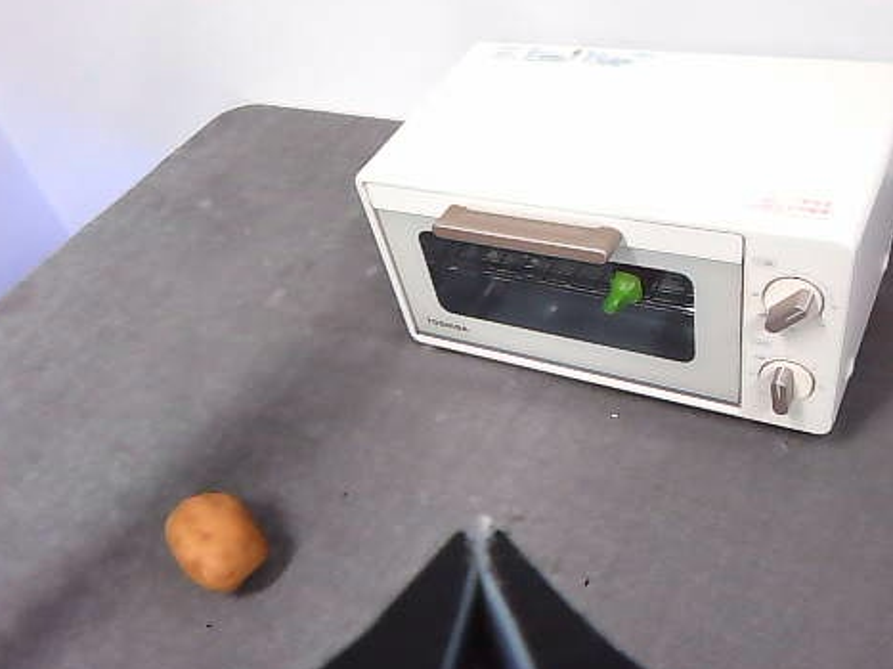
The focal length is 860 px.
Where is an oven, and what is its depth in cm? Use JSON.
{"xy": [641, 215], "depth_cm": 55.6}
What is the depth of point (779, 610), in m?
0.569
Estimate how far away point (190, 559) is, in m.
0.628
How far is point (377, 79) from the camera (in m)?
1.077
